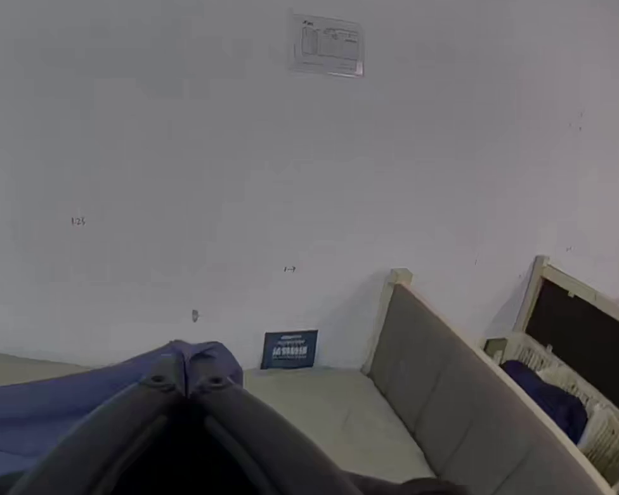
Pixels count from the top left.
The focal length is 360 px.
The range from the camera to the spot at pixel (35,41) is 24 inches.
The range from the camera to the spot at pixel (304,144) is 38 inches.
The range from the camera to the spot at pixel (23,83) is 25 inches.
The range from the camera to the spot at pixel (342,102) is 38 inches.
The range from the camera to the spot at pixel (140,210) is 34 inches.
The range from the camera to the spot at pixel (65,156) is 29 inches.
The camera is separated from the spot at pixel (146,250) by 36 inches.
